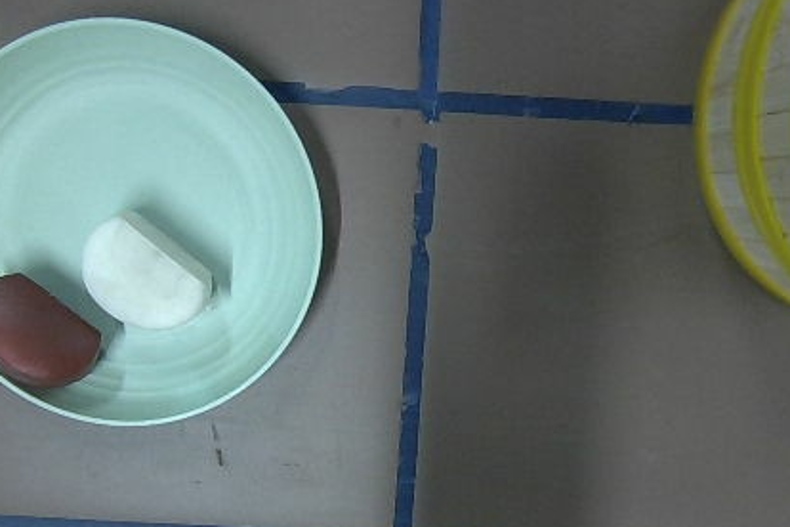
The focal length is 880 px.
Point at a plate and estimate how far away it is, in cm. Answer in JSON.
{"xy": [117, 111], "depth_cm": 44.6}
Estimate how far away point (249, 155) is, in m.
0.45
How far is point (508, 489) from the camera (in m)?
0.49
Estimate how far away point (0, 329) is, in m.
0.42
